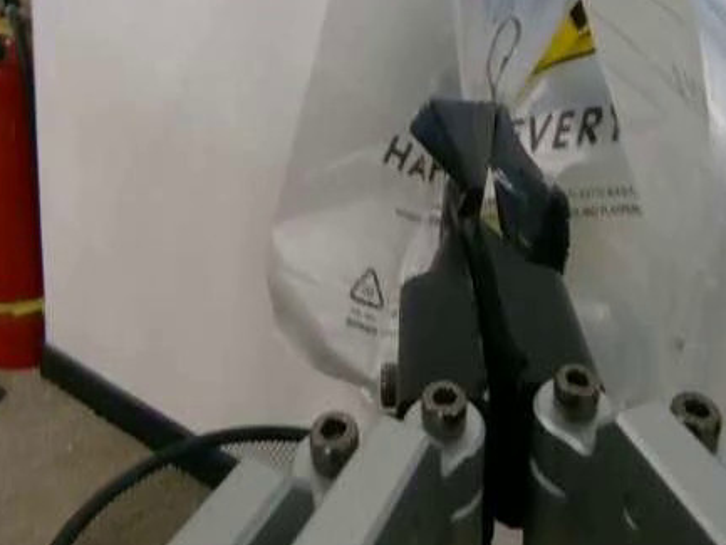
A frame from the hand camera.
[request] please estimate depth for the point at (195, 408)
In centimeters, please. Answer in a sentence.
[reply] Looking through the camera, the point at (195, 408) is about 79.8 centimeters away.
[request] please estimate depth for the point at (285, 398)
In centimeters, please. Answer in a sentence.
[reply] Looking through the camera, the point at (285, 398) is about 70.0 centimeters away.
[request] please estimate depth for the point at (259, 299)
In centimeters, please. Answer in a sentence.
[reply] Looking through the camera, the point at (259, 299) is about 70.0 centimeters away.
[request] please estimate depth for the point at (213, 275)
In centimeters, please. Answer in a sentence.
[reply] Looking through the camera, the point at (213, 275) is about 73.9 centimeters away.
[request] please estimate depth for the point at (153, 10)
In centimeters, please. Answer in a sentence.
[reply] Looking through the camera, the point at (153, 10) is about 73.1 centimeters away.
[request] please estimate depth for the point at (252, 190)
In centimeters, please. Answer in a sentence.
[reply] Looking through the camera, the point at (252, 190) is about 68.2 centimeters away.
